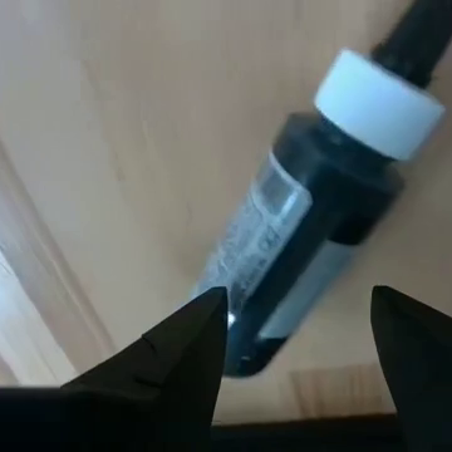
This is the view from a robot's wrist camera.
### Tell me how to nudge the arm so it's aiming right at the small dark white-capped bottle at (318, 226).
2mm to the right; 24mm up

